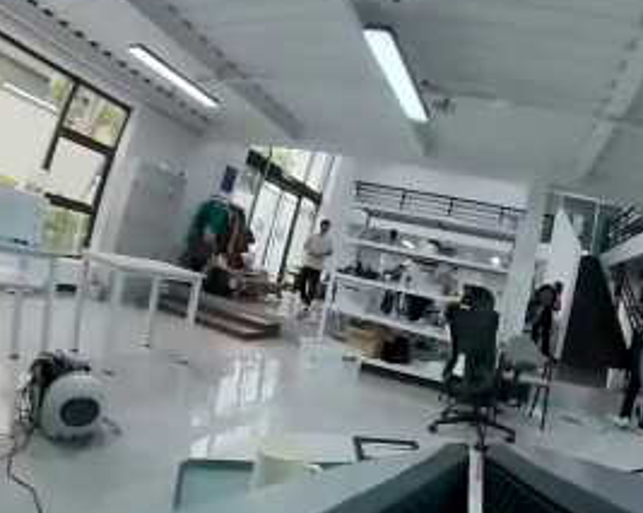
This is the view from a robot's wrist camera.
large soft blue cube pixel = not in frame
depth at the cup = 1.6 feet
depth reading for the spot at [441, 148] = 14.2 feet
